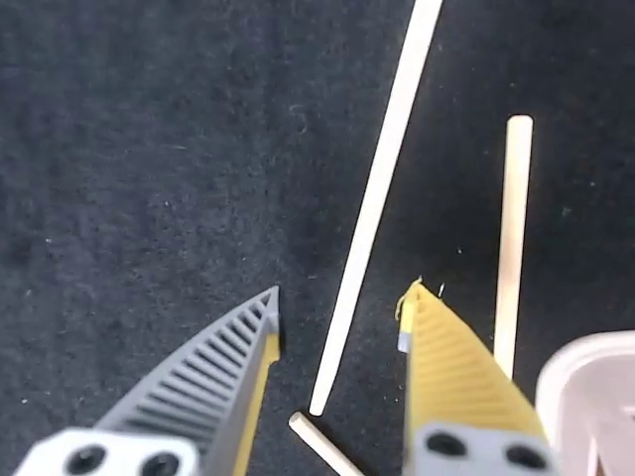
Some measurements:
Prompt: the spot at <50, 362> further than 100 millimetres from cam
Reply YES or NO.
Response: YES

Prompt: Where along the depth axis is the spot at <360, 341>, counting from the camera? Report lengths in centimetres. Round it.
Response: 14

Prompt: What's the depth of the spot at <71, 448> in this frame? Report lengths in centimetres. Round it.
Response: 7

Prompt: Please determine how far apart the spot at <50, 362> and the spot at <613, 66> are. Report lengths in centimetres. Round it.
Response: 19

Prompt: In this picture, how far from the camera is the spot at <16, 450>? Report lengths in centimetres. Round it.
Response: 16

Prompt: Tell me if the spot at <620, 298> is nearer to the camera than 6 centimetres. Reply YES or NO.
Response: NO

